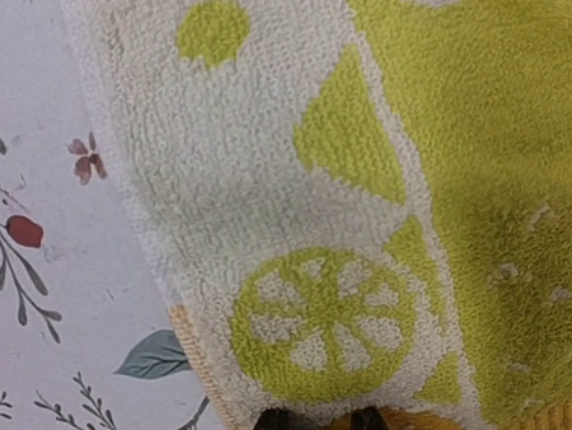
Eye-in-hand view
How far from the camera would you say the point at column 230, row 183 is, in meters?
About 0.081 m from the camera.
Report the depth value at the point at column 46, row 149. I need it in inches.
The depth is 3.3 in.
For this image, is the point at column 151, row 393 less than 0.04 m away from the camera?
no
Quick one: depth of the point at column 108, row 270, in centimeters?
About 8.9 cm from the camera.
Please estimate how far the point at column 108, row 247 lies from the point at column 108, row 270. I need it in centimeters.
~0.5 cm
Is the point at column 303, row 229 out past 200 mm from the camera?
no
